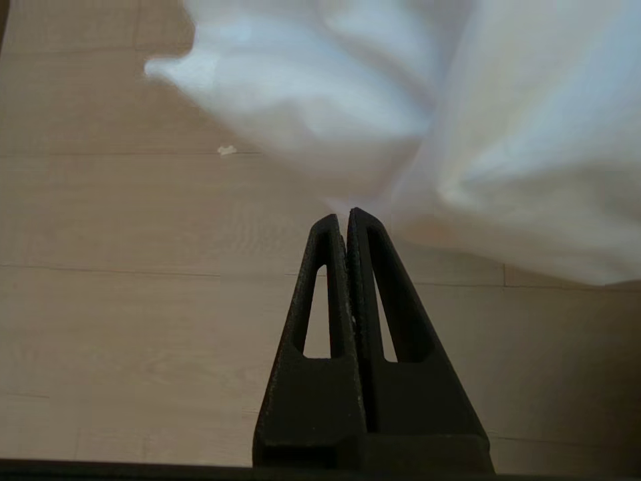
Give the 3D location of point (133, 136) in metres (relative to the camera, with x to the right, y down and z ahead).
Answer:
(-0.304, -0.169, 0.699)

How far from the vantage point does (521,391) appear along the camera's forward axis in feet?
2.00

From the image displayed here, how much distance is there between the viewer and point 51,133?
0.71 meters

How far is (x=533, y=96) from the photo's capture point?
13.1 cm

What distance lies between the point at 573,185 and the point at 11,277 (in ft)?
2.58

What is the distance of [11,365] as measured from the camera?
65.1 cm

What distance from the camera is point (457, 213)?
15.4 centimetres

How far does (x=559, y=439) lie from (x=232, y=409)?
45.1cm

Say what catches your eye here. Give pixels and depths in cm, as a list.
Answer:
- floor (99, 267): 66.5 cm

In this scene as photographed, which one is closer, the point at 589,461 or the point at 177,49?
the point at 589,461

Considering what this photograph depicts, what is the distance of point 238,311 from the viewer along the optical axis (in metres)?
0.64

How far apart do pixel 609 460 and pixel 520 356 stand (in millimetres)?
167

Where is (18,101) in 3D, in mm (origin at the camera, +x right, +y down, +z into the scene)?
(-521, -239, 733)

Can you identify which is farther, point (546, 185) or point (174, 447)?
point (174, 447)

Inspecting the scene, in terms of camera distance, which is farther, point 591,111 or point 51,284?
point 51,284

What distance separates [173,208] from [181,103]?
0.18 meters

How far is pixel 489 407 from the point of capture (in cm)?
60.8

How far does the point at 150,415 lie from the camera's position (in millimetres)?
623
